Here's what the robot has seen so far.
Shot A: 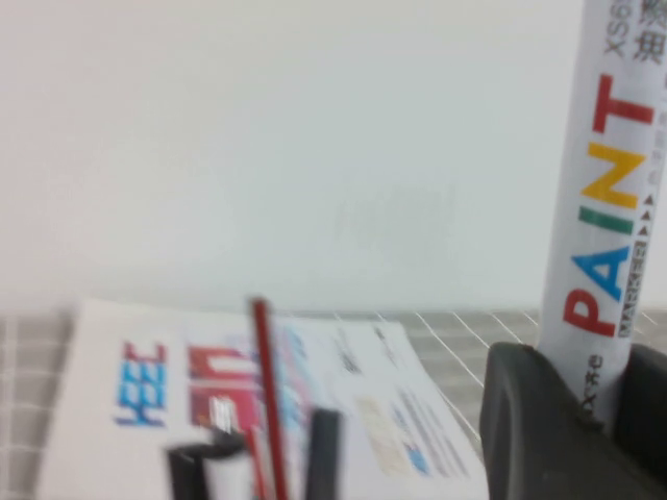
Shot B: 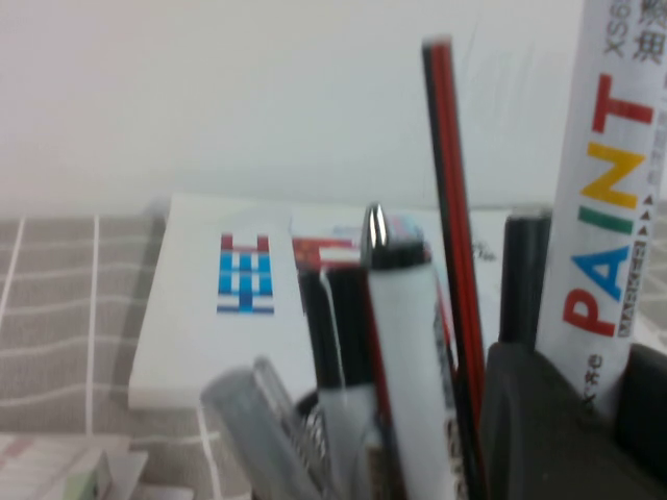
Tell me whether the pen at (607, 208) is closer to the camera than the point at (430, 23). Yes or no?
Yes

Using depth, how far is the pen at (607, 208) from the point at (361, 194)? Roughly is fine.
404 millimeters

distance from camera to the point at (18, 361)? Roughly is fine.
321 millimeters

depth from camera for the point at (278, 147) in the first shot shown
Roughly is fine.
523 millimeters

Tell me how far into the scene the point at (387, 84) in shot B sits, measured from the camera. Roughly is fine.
457 millimeters

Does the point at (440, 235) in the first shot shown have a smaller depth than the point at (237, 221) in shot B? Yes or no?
No

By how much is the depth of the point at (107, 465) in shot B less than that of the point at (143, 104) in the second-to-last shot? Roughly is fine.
236 millimeters

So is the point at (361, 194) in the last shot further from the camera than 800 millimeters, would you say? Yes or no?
No

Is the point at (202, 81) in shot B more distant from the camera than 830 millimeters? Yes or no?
No

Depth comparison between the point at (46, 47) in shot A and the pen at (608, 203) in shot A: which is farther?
The point at (46, 47) in shot A

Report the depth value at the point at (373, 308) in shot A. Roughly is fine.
632 millimeters

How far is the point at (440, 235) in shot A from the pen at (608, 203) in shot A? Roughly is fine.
517 millimeters

